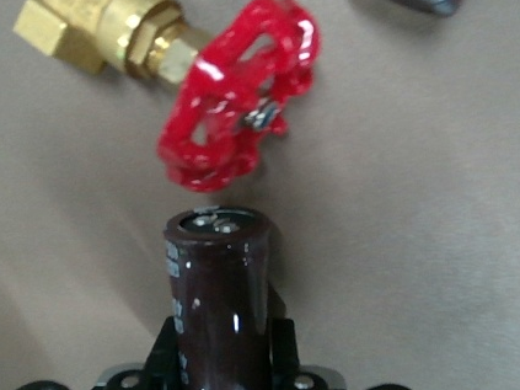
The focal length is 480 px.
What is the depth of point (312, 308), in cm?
15.9
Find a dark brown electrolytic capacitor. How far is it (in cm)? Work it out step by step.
Pixel: (218, 311)
Edge pixels: (174, 322), (269, 321)
Size in pixels = sqrt((269 - 174)**2 + (322 - 321)**2) = 95 px
Actual size ~ 2.6 cm
Distance from the camera = focal length * actual size / size in pixels = 480 * 2.6 / 95 = 13.1 cm
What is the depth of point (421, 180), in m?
0.145
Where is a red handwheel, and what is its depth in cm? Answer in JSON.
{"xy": [237, 92], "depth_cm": 9.8}
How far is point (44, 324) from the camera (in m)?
0.168
